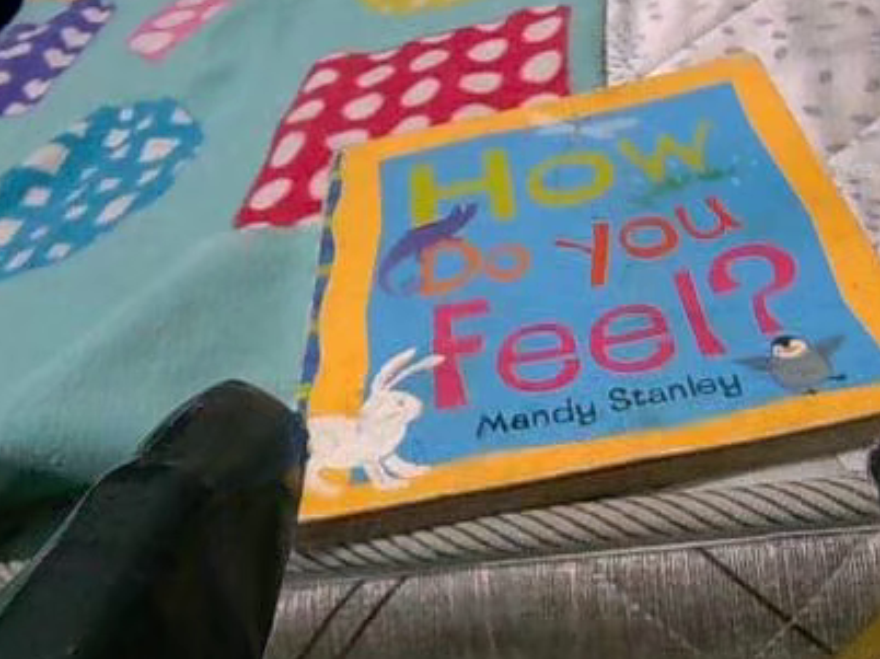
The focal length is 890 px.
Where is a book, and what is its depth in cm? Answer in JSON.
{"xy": [598, 290], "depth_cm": 25.6}
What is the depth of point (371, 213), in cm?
31.0
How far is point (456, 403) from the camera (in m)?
0.235
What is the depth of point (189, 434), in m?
0.083
